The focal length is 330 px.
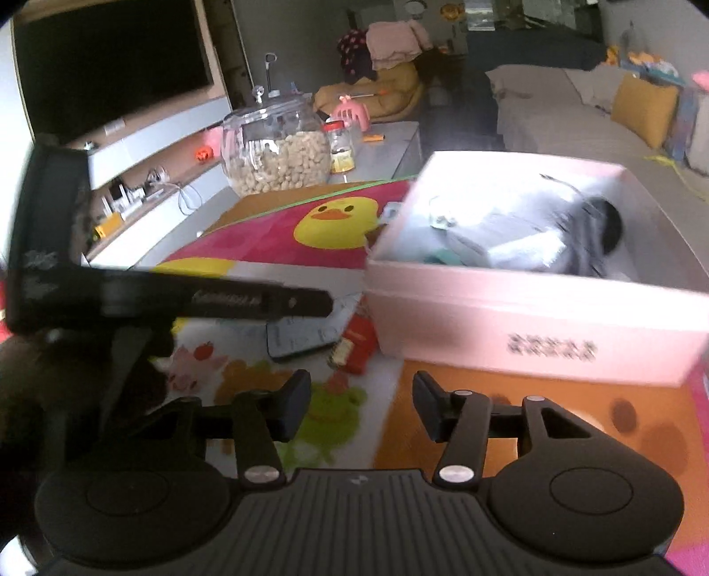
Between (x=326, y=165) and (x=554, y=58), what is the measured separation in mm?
1864

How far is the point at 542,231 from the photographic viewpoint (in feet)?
0.675

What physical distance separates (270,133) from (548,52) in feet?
6.359

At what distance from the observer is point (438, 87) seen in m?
3.149

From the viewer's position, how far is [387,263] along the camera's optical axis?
0.160 meters

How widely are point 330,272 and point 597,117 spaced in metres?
1.515

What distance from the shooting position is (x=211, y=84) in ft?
6.989

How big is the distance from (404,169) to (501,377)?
0.884 m

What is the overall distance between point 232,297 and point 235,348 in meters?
0.098

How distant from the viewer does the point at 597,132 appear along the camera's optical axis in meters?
0.826

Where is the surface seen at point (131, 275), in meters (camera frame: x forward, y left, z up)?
(0.110, 0.091, 0.010)

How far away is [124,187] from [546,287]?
255.2 centimetres

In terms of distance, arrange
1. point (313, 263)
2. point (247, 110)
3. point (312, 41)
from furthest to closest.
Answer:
point (312, 41), point (247, 110), point (313, 263)

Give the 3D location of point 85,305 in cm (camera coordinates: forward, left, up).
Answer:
(9.7, 10.7, -0.3)

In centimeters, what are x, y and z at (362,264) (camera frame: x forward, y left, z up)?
(28.7, -0.3, 3.1)

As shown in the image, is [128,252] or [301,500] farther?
[128,252]

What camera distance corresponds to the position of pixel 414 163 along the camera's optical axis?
3.575 feet

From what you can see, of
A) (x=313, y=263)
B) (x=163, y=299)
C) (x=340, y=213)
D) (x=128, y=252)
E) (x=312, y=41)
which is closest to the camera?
(x=163, y=299)

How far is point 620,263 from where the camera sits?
0.210 m

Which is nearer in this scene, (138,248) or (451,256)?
(451,256)

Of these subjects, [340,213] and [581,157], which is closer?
[340,213]

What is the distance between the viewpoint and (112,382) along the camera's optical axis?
10.9cm

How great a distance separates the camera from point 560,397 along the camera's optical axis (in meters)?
0.152
